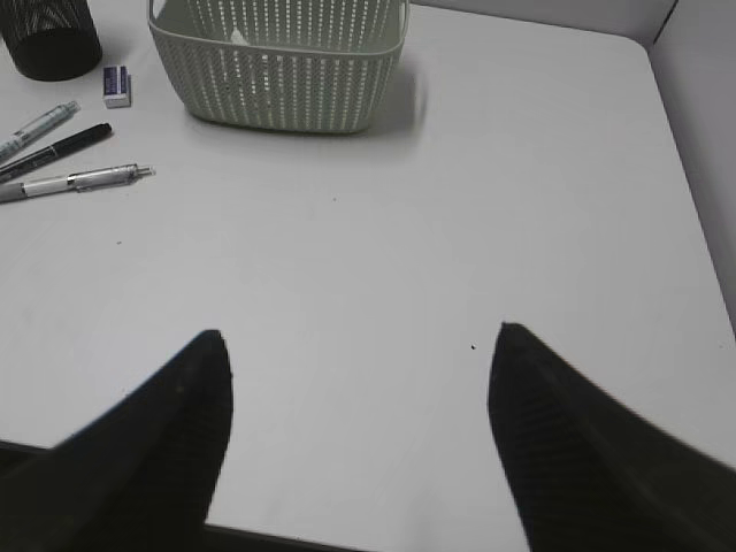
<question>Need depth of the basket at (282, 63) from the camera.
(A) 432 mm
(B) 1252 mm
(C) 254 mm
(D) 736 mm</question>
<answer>(A) 432 mm</answer>
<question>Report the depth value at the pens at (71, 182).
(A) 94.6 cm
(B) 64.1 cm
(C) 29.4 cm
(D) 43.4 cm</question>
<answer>(D) 43.4 cm</answer>
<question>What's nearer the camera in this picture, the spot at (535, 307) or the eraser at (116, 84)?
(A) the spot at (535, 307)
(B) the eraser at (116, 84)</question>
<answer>(A) the spot at (535, 307)</answer>
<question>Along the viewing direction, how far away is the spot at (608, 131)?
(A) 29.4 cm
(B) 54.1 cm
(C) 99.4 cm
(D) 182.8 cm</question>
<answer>(B) 54.1 cm</answer>
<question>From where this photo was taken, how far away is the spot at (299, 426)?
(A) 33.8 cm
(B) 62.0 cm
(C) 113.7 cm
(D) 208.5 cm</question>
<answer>(A) 33.8 cm</answer>
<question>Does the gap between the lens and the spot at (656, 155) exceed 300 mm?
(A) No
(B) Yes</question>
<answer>(B) Yes</answer>
